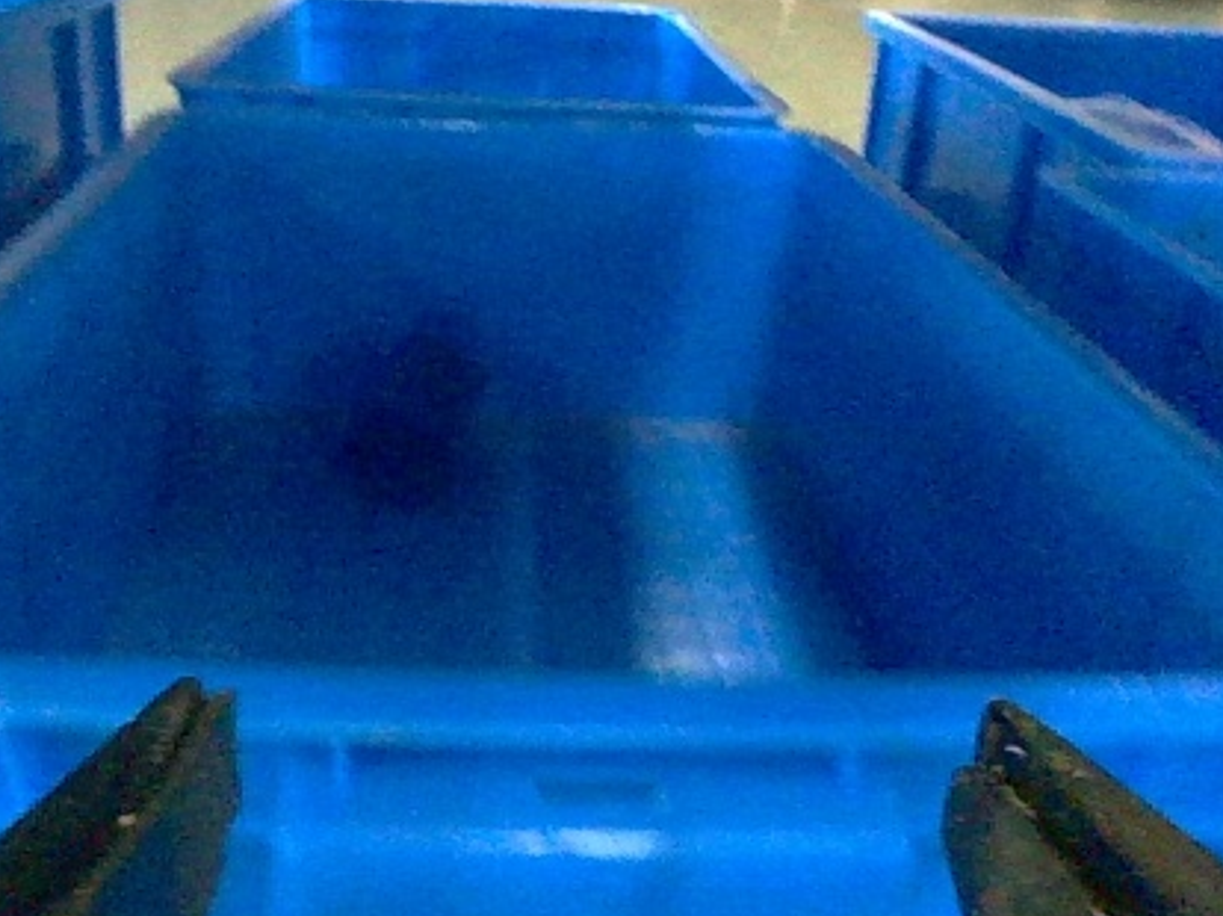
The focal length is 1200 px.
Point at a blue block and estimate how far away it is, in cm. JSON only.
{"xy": [474, 60], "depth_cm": 96.5}
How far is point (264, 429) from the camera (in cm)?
59.4
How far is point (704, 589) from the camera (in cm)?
50.6
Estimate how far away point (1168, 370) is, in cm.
43.5
